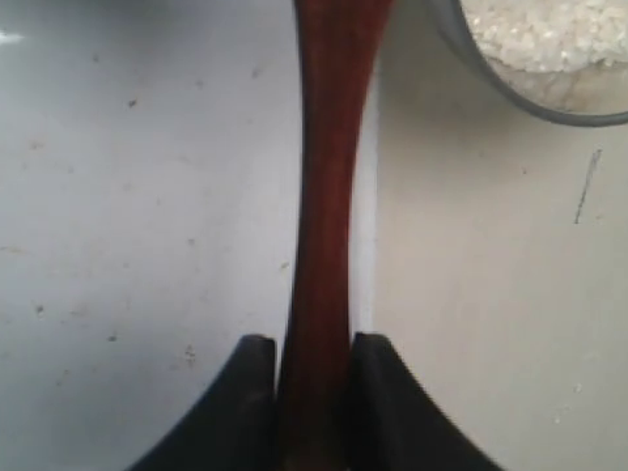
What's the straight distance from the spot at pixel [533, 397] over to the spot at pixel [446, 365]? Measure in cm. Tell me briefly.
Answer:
The 3D distance between the spot at pixel [533, 397] and the spot at pixel [446, 365] comes to 10cm.
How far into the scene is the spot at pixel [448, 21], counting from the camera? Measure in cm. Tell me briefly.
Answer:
The spot at pixel [448, 21] appears at a camera distance of 14cm.
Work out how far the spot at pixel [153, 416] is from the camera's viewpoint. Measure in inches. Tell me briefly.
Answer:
The camera is separated from the spot at pixel [153, 416] by 11in.
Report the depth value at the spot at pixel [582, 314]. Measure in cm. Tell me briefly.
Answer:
The z-distance from the camera to the spot at pixel [582, 314] is 37cm.
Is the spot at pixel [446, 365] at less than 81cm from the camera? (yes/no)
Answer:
yes
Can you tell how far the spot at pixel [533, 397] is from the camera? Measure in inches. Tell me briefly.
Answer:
The spot at pixel [533, 397] appears at a camera distance of 16in.
